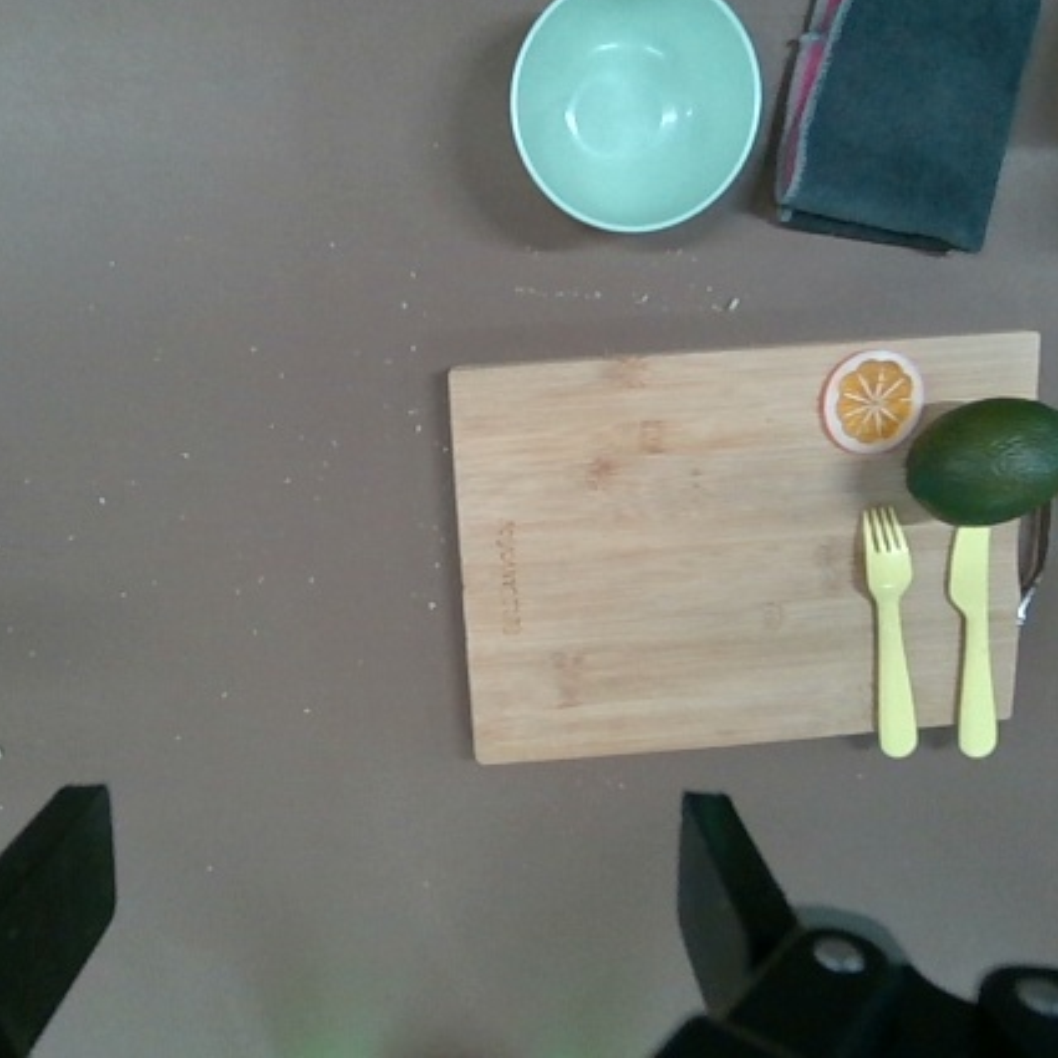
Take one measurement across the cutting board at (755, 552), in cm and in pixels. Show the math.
Physical span ~ 23.3 cm
Endpoints: (743, 353), (768, 740)
Span in the image = sqrt((768 - 743)**2 + (740 - 353)**2) = 388 px
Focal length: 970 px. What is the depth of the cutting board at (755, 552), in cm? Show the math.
Depth = focal length * physical span / span in the image = 970 * 23.3 / 388 = 58.2 cm
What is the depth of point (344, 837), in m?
0.595
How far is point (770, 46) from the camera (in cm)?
50.0
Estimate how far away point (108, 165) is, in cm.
50.1
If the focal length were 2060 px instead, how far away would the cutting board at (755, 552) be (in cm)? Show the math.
Depth = focal length * physical span / span in the image = 2060 * 23.3 / 388 = 123.7 cm
